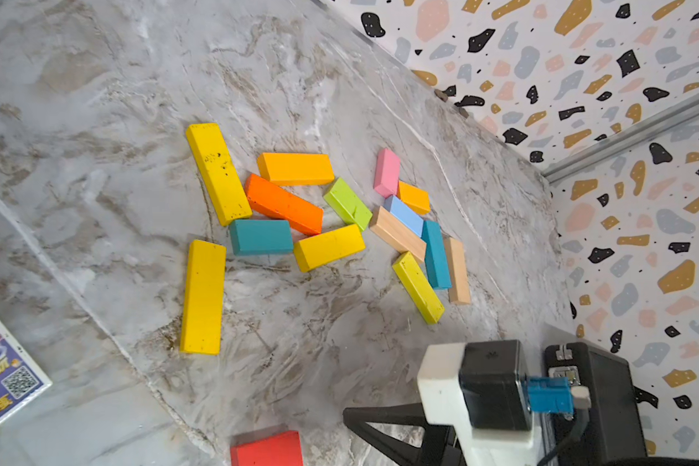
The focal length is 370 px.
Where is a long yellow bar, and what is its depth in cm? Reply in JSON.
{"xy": [412, 276], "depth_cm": 47.0}
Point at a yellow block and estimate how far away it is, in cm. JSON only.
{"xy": [219, 174], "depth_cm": 35.1}
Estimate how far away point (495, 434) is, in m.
0.174
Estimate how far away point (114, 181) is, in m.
0.309
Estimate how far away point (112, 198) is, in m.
0.305
